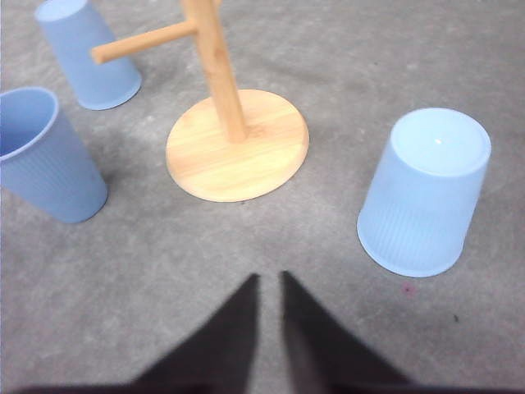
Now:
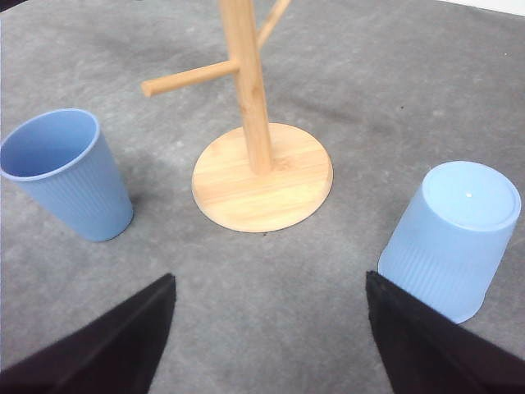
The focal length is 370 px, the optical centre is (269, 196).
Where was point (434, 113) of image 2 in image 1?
[408, 67]
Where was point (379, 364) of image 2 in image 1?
[360, 319]
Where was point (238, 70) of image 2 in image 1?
[196, 31]
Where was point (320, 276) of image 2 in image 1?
[300, 238]
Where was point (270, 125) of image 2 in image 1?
[241, 92]
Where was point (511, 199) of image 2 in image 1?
[480, 141]
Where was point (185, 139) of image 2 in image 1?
[156, 113]
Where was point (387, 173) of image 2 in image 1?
[363, 131]
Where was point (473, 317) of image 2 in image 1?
[453, 266]
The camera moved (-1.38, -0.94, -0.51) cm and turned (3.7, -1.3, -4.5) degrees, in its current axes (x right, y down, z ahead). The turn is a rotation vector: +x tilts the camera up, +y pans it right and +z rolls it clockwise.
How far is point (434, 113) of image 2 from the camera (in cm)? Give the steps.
Match in image 1: (408, 67)
Lens distortion: small
With the camera's turn undone = (408, 67) rotated by (-3.7, 1.3, 4.5) degrees = (424, 104)
Parallax in x = 424 − 434 = -10 px
Pixels from centre = 424 − 269 = 155 px
Depth = (focal length × move right − pixels from centre × move ahead) / parallax = (370 × (-1.38) − 155 × (-0.51)) / (-10) = (-510.6 − (-79.05)) / (-10) = -431.55 / (-10) = 43.2 cm
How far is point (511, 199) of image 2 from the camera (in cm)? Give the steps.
Match in image 1: (480, 141)
Lens distortion: small
With the camera's turn undone = (480, 141) rotated by (-3.7, 1.3, 4.5) degrees = (493, 182)
Parallax in x = 493 − 511 = -18 px
Pixels from centre = 493 − 269 = 224 px
Depth = (focal length × move right − pixels from centre × move ahead) / parallax = (370 × (-1.38) − 224 × (-0.51)) / (-18) = (-510.6 − (-114.24)) / (-18) = -396.36 / (-18) = 22.0 cm
